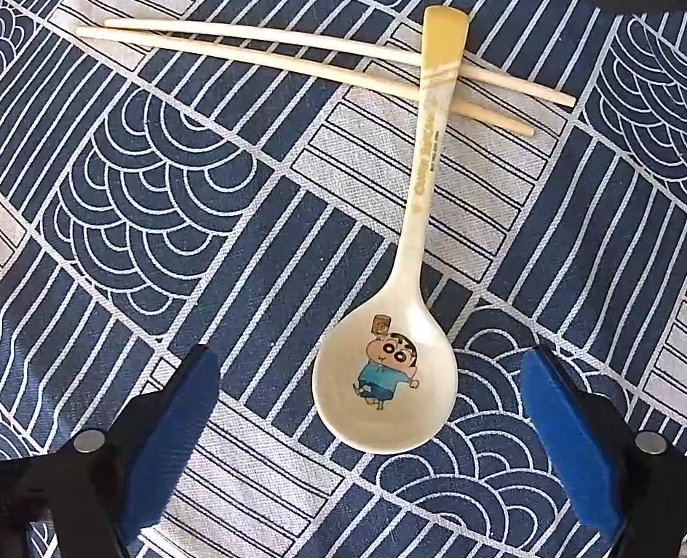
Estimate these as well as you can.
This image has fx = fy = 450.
- point column 538, row 495 depth from viewpoint: 13.3 centimeters
- the cream spoon @ column 400, row 334 depth from viewpoint: 13.4 centimeters
- point column 110, row 175 depth from viewpoint: 14.5 centimeters
- point column 161, row 159 depth from viewpoint: 14.5 centimeters
- point column 118, row 383 depth from viewpoint: 14.0 centimeters
